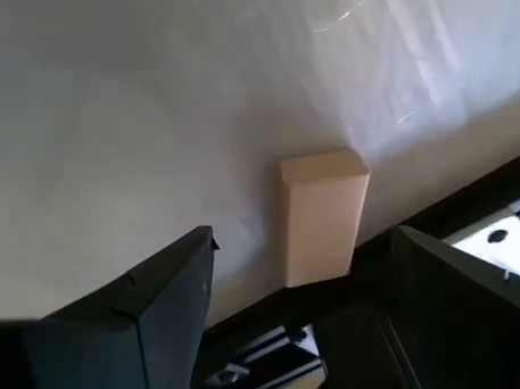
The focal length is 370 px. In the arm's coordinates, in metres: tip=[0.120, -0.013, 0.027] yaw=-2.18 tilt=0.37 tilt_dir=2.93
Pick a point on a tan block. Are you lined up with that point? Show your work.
Tan block: at (325, 178)
Going straight down, the gripper lands at: (283, 192)
Error right in the image ≈ 0.015 m
Error up in the image ≈ 0.005 m
Image right, in the arm's axes = (cos(yaw), sin(yaw)) = (cos(-2.18), sin(-2.18)) = (-0.572, -0.820)
Image up, in the arm's axes = (-sin(yaw), cos(yaw)) = (0.820, -0.572)
Move = error right · image right + error up · image up = 0.015 · (-0.572, -0.820) + 0.005 · (0.820, -0.572) = (-0.004, -0.015) m
New position = tip + move = (0.120, -0.013) + (-0.004, -0.015) = (0.116, -0.028) m
Distance to move = √((-0.004)² + (-0.015)²) = 0.016 m
Lined up (within 0.02 m)? 0.016 < 0.02, so yes
